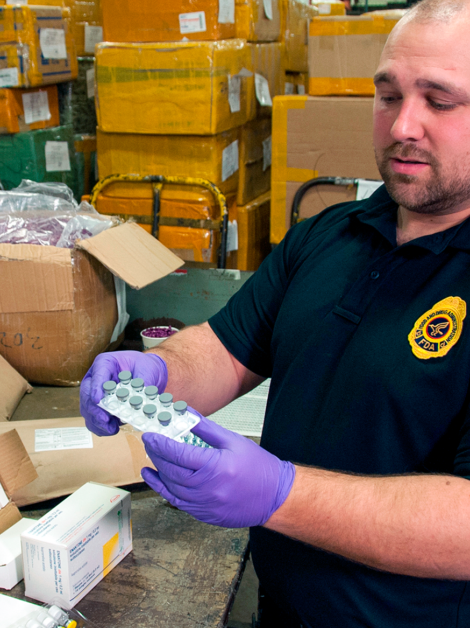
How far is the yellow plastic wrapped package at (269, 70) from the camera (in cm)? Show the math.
Opposite edges: (266, 42), (268, 116)
Real size ~ 37.1 cm
Size in pixels = sqrt((268 - 266)**2 + (116 - 42)**2) = 74 px
Focal length ~ 660 px
Distance from the camera = focal length * real size / size in pixels = 660 * 37.1 / 74 = 330.9 cm
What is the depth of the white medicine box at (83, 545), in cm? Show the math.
Opposite edges: (25, 593), (128, 492)
Real size ~ 23.9 cm
Size in pixels = sqrt((128 - 25)**2 + (593 - 492)**2) = 144 px
Distance from the camera = focal length * real size / size in pixels = 660 * 23.9 / 144 = 109.5 cm
